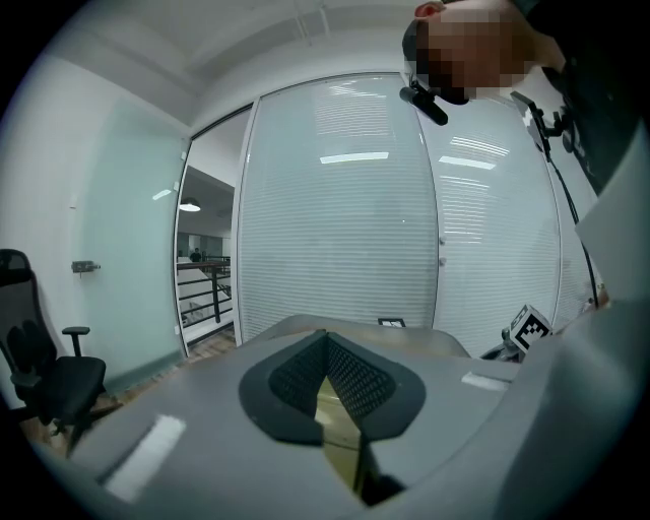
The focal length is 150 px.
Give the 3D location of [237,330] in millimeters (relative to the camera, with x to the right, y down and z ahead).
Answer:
(-577, 489, 872)

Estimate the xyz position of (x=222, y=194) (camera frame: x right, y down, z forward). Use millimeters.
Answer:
(-1949, -1191, 2505)

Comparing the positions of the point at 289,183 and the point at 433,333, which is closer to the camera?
the point at 433,333

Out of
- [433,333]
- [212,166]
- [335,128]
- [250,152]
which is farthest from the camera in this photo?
[212,166]

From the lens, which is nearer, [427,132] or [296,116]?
[427,132]

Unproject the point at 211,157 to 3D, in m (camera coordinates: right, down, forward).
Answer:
(-1.565, -1.369, 1.618)

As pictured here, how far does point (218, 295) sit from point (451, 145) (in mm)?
3234

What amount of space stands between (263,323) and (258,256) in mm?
409

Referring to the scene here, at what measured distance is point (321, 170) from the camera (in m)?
0.769

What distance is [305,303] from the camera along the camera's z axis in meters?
0.792

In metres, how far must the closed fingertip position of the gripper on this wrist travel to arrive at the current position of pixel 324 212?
0.714

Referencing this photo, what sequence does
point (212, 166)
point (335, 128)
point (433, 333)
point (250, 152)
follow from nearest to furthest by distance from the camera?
point (433, 333) → point (335, 128) → point (250, 152) → point (212, 166)

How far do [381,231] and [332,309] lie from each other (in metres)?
0.460

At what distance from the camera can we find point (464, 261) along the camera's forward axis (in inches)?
24.22

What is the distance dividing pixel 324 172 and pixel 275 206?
1.090 ft

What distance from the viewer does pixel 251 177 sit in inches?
34.09

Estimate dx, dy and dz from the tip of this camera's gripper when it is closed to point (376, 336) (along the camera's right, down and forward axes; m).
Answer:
(0.101, 0.116, 0.183)

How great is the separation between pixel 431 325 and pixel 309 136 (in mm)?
1252

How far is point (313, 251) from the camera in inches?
30.76

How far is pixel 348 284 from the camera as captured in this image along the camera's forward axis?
29.22 inches

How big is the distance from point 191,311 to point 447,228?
2648 millimetres

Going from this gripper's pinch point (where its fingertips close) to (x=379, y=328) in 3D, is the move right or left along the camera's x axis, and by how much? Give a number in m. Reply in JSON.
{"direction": "right", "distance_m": 0.111}

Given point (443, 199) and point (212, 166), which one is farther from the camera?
point (212, 166)

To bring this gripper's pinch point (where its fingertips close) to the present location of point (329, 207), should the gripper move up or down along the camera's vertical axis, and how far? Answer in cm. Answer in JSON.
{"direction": "up", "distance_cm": 30.4}

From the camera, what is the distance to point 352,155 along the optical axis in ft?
2.399

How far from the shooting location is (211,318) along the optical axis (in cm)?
195.2

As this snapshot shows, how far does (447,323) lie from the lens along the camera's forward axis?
0.630 metres
